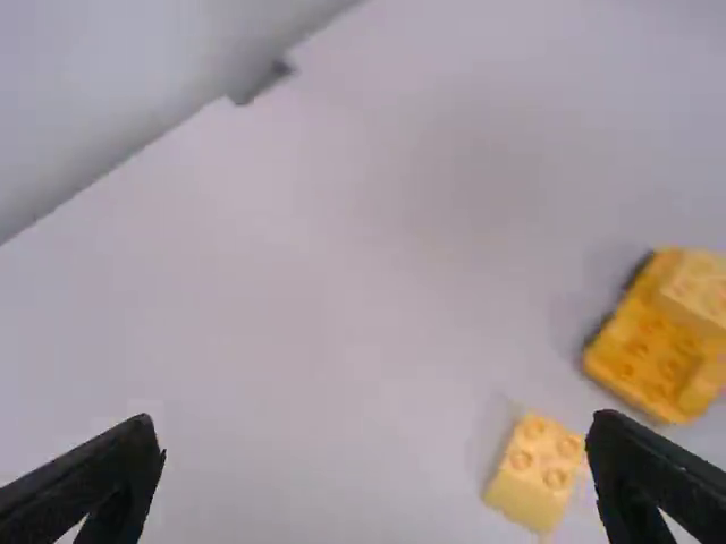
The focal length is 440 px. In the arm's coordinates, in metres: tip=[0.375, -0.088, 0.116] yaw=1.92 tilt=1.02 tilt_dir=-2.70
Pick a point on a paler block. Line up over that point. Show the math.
Paler block: pixel (698, 285)
Going straight down, the gripper lands at: (421, 502)
Gap right in the image ≈ 0.147 m
Gap up in the image ≈ 0.091 m
Image right, in the arm's axes = (cos(yaw), sin(yaw)) = (cos(1.92), sin(1.92)) = (-0.342, 0.940)
Image up, in the arm's axes = (-sin(yaw), cos(yaw)) = (-0.940, -0.342)
Move = gap right × image right + gap up × image up = 0.147 × (-0.342, 0.940) + 0.091 × (-0.940, -0.342) = (-0.136, 0.107) m
New position = tip + move = (0.375, -0.088) + (-0.136, 0.107) = (0.239, 0.019) m
Length of the move = √((-0.136)² + 0.107²) = 0.173 m
Lined up to begin with (within 0.02 m)? 0.173 ≥ 0.02, so no
